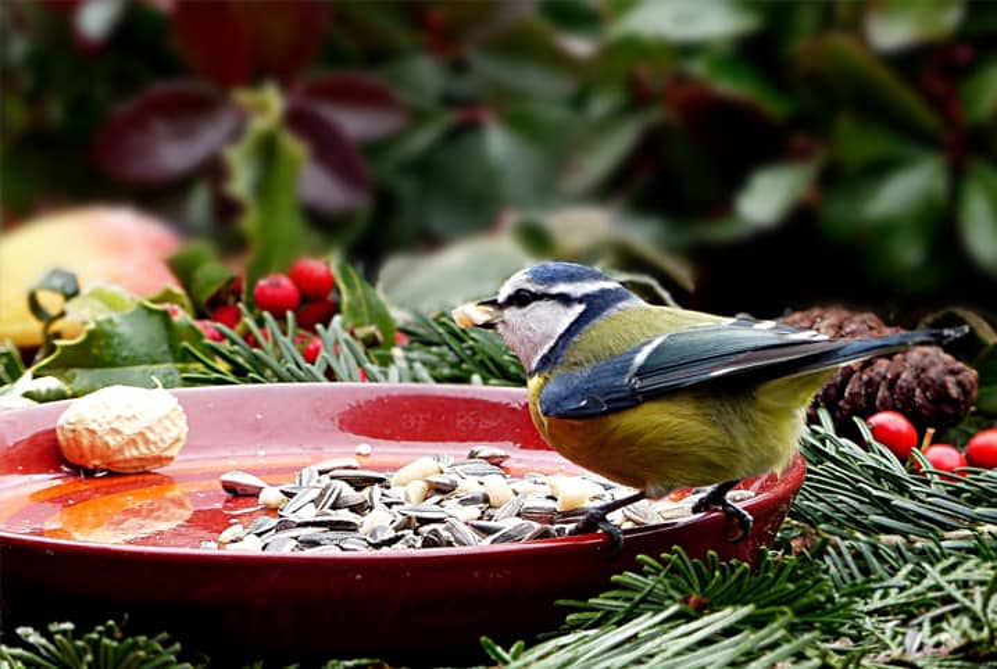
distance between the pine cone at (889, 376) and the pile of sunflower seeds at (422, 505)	14.2 cm.
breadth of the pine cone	3.0 cm.
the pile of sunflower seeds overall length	12.2 cm.
